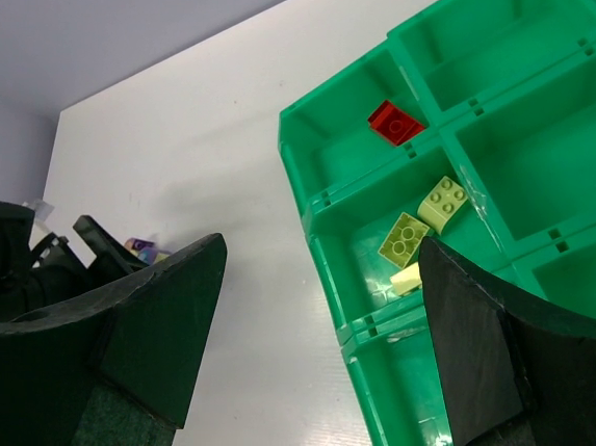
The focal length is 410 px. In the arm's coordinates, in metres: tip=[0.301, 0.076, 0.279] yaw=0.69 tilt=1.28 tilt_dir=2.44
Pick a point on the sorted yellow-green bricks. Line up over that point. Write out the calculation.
Sorted yellow-green bricks: pixel (441, 202)
Where the gripper would land: (478, 305)
Offset right in the picture ≈ -0.018 m
Offset up in the picture ≈ 0.093 m
Picture right, in the arm's axes = (cos(yaw), sin(yaw)) = (cos(0.69), sin(0.69)) = (0.771, 0.637)
Picture up, in the arm's axes = (-sin(yaw), cos(yaw)) = (-0.637, 0.771)
Move = offset right × picture right + offset up × picture up = -0.018 × (0.771, 0.637) + 0.093 × (-0.637, 0.771) = (-0.073, 0.060) m
Goal = tip + move = (0.301, 0.076) + (-0.073, 0.060) = (0.228, 0.136) m
Distance to move = √((-0.073)² + 0.060²) = 0.094 m
Lined up before moving (within 0.02 m)? 0.094 ≥ 0.02, so no
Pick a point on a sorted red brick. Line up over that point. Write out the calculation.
Sorted red brick: pixel (394, 122)
Where the gripper would land: (478, 305)
Offset right in the picture ≈ -0.050 m
Offset up in the picture ≈ 0.172 m
Picture right, in the arm's axes = (cos(yaw), sin(yaw)) = (cos(0.69), sin(0.69)) = (0.771, 0.637)
Picture up, in the arm's axes = (-sin(yaw), cos(yaw)) = (-0.637, 0.771)
Move = offset right × picture right + offset up × picture up = -0.050 × (0.771, 0.637) + 0.172 × (-0.637, 0.771) = (-0.148, 0.101) m
Goal = tip + move = (0.301, 0.076) + (-0.148, 0.101) = (0.153, 0.177) m
Distance to move = √((-0.148)² + 0.101²) = 0.179 m
Lined up before moving (within 0.02 m)? 0.179 ≥ 0.02, so no
